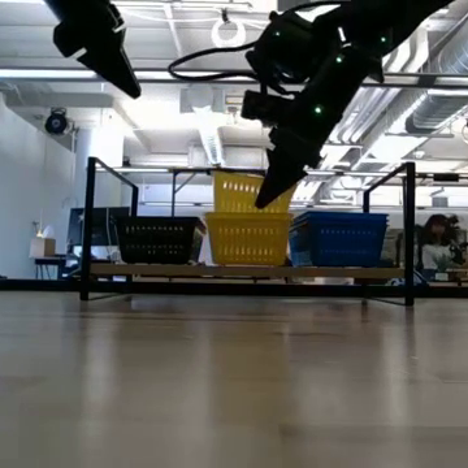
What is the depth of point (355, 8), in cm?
46.5
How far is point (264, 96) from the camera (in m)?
0.481
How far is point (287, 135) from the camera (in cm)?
43.9
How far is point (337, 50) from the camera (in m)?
0.490
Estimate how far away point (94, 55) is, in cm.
47.0
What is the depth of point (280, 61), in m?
0.517
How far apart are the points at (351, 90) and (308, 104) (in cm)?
5.3
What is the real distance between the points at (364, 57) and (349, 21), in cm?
4.3
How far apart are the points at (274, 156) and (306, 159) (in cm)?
6.6
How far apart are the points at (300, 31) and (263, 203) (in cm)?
21.0
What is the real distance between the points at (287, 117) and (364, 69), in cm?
10.3
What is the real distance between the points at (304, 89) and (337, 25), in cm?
7.5
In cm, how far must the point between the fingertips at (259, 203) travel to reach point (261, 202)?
0.7
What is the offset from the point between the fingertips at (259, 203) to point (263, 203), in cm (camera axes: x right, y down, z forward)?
0.5, 0.0, -0.6
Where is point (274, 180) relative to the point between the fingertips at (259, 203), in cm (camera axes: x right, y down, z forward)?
1.9, -2.8, -2.2
